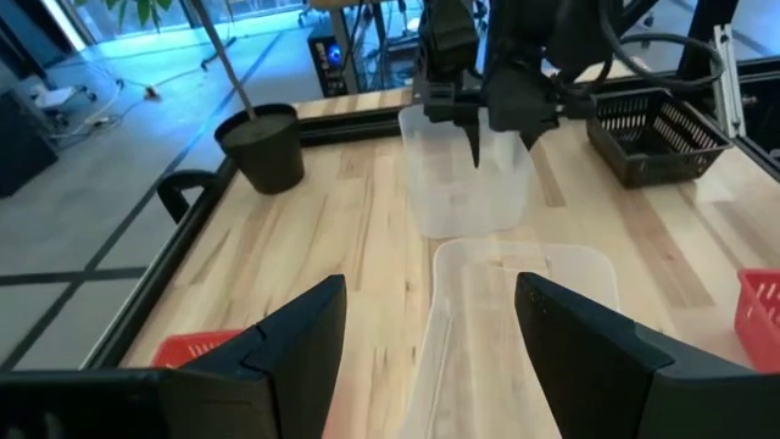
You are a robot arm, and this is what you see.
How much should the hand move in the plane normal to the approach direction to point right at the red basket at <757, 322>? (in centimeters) 26.0 to the right; 11.3 down
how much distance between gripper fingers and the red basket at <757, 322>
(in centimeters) 32.3
